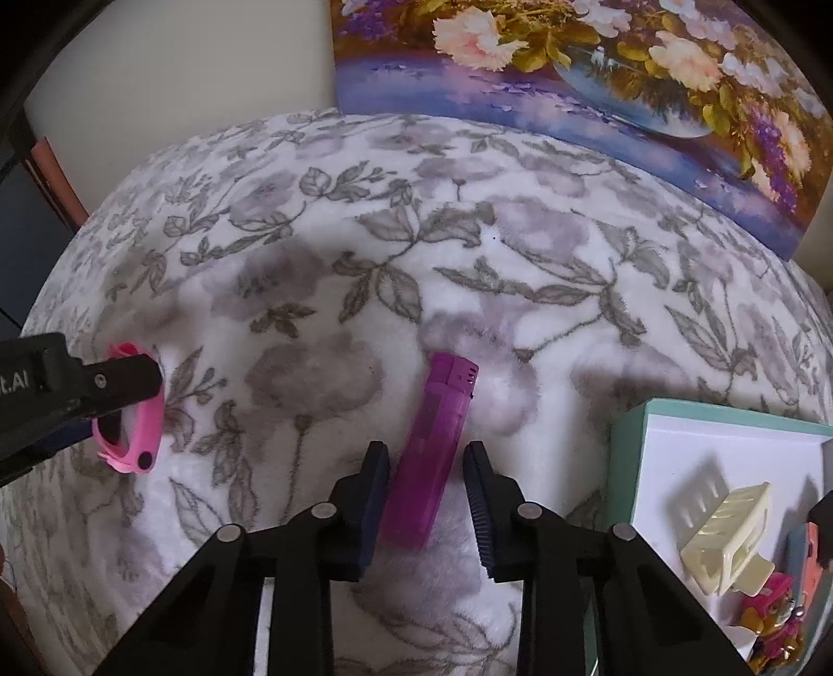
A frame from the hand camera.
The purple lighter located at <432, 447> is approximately 1.9 centimeters in width.
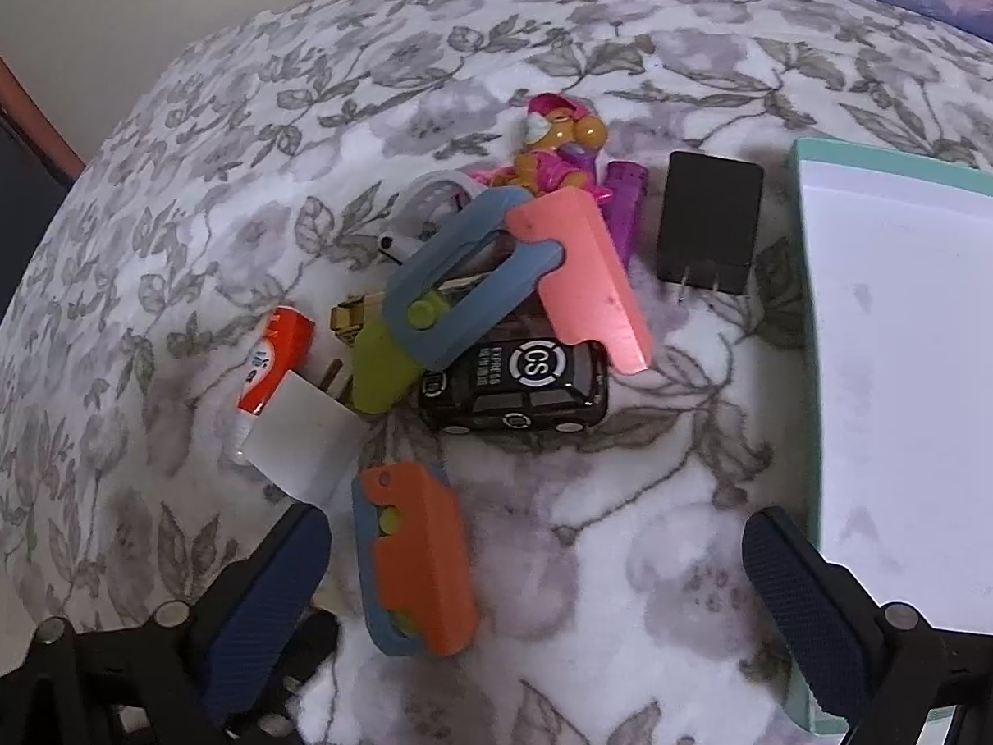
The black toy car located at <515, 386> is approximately 3.5 centimeters in width.
